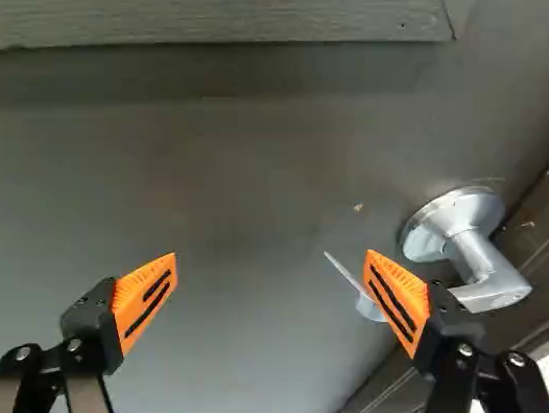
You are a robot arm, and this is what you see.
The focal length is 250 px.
(1) Distance from the silver metal lever handle located at (493, 287) to the spot at (506, 182) (inches)? Digits only.
Solution: 3
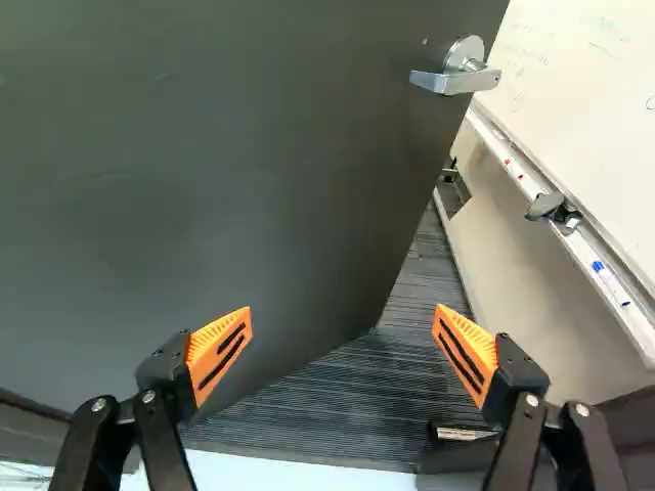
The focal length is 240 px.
(2) Distance from the whiteboard located at (583, 114) to the marker tray located at (583, 252) (inches)? Digits only.
Solution: 16
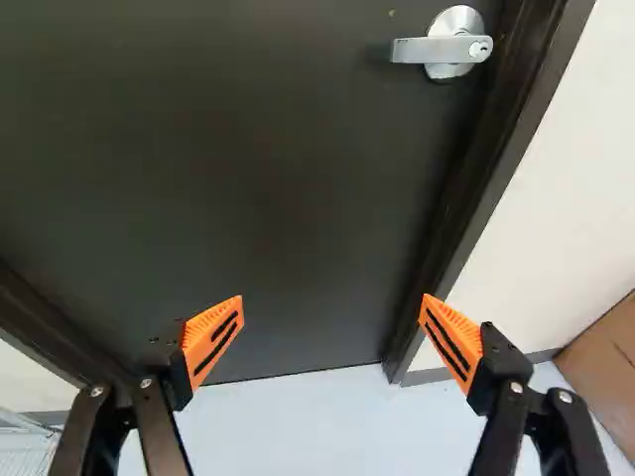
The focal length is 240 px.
(3) Distance from the silver handle located at (427, 50) to the spot at (412, 352) (inches)? Digits only.
Solution: 29
